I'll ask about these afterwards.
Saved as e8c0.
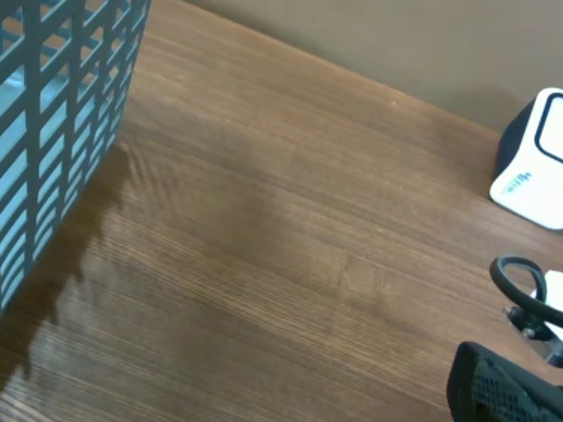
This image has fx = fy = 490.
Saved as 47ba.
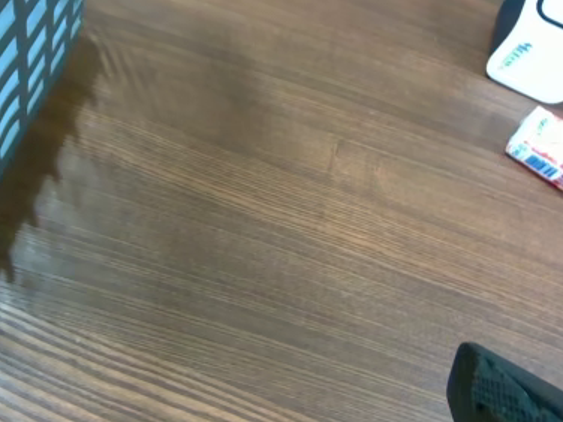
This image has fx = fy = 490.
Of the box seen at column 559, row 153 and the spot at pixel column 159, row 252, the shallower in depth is the spot at pixel column 159, row 252.
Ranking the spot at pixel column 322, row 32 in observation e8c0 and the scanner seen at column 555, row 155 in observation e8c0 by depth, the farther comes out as the spot at pixel column 322, row 32 in observation e8c0.
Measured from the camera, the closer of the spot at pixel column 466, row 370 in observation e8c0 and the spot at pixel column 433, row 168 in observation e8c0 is the spot at pixel column 466, row 370 in observation e8c0.
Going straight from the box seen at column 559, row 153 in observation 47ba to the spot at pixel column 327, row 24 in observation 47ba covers 23.9 cm.
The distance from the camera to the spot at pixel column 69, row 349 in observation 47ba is 27.5 cm.
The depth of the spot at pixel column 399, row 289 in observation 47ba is 37.2 cm.
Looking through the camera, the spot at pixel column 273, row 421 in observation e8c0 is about 33.6 cm away.
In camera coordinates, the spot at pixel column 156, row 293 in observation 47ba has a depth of 30.9 cm.
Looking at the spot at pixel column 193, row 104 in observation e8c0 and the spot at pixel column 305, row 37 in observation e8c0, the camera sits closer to the spot at pixel column 193, row 104 in observation e8c0.
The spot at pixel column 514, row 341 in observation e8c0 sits 45.1 cm from the camera.
